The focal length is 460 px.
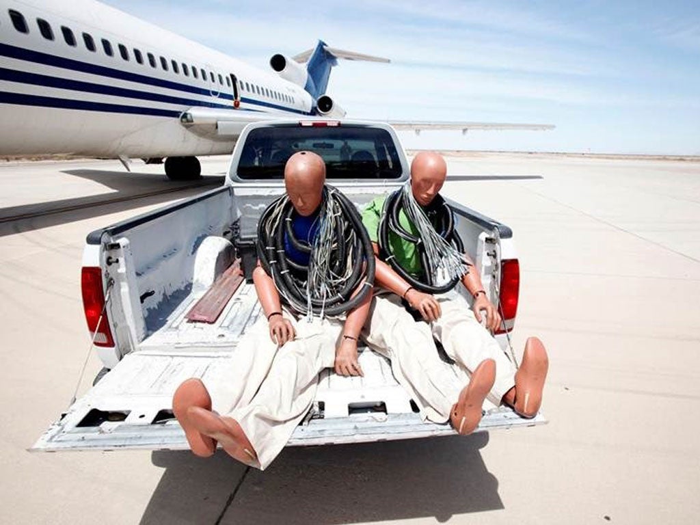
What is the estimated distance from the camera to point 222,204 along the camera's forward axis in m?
4.01

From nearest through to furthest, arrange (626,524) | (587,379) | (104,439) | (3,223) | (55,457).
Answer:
(104,439), (626,524), (55,457), (587,379), (3,223)

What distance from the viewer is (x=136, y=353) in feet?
7.73

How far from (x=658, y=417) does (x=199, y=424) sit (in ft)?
9.08

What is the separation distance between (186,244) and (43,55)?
6.59m

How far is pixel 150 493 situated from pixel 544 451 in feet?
6.83

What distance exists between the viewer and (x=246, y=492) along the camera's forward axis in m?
2.23

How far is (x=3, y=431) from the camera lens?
267cm

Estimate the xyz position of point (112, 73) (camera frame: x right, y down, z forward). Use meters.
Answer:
(-4.80, -3.82, 9.24)

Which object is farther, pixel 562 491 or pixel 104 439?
pixel 562 491

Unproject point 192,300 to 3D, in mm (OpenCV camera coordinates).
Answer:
(-1069, 257, 3104)

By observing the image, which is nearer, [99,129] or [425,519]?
[425,519]

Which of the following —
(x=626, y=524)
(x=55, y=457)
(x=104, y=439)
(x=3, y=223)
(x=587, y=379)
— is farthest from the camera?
(x=3, y=223)

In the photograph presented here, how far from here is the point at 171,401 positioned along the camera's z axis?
1.94 m

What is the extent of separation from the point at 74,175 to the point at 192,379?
17.7m

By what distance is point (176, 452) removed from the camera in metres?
2.55

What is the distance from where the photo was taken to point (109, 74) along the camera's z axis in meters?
9.14

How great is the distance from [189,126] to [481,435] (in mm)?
11626

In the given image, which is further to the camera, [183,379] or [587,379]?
[587,379]

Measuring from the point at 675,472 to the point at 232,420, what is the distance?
228cm

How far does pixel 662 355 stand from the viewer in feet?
12.0

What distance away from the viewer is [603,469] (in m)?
2.39

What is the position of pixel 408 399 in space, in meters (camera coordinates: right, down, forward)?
(0.26, 0.61, 2.04)
